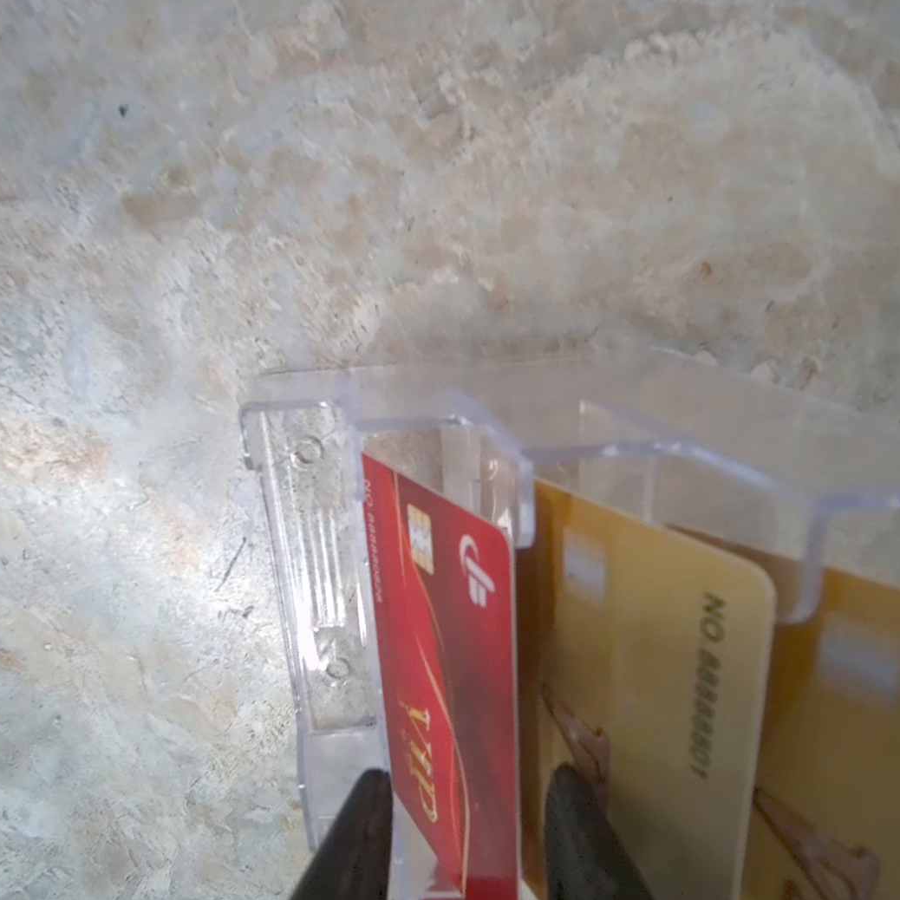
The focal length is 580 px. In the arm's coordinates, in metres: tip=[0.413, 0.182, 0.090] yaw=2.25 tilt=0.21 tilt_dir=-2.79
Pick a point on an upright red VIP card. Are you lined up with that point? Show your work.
Upright red VIP card: pixel (446, 675)
Spot straight below the gripper: (444, 736)
Offset right in the picture: about 0.000 m
Offset up in the picture: about 0.010 m
Picture right, in the arm's axes = (cos(yaw), sin(yaw)) = (cos(2.25), sin(2.25)) = (-0.628, 0.778)
Picture up, in the arm's axes = (-sin(yaw), cos(yaw)) = (-0.778, -0.628)
Move = offset right * picture right + offset up * picture up = 0.000 * (-0.628, 0.778) + 0.010 * (-0.778, -0.628) = (-0.008, -0.006) m
Target = tip + move = (0.413, 0.182) + (-0.008, -0.006) = (0.405, 0.176) m
Length of the move = sqrt((-0.008)^2 + (-0.006)^2) = 0.010 m
Lined up (within 0.02 m)? 0.010 < 0.02, so yes
